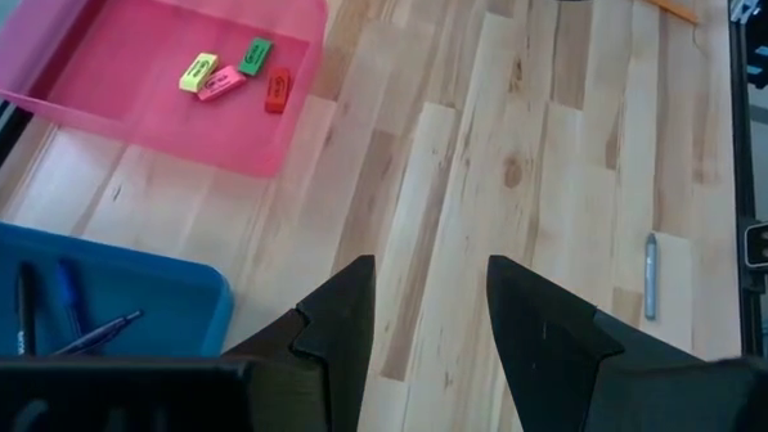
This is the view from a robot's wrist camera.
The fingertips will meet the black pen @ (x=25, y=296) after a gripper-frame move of 0.321 m left, 0.132 m down and 0.197 m forward.
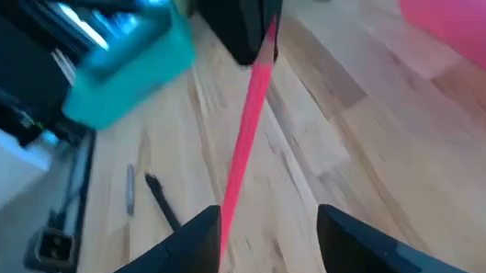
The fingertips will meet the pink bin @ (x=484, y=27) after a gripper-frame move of 0.153 m right, 0.074 m up and 0.127 m forward.
